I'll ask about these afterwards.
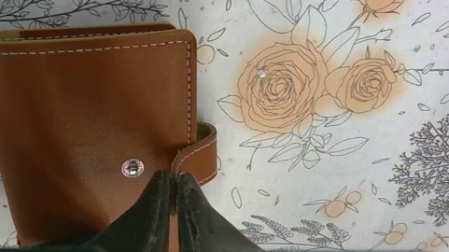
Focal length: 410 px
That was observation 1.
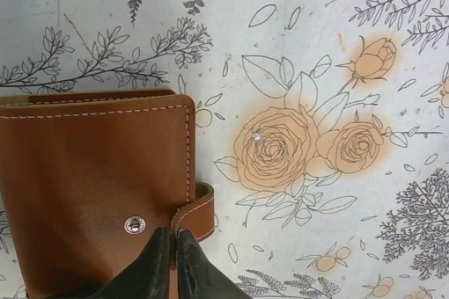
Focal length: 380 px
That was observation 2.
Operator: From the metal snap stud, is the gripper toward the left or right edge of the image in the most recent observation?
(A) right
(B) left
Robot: (A) right
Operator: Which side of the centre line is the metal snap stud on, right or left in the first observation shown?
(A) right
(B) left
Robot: (B) left
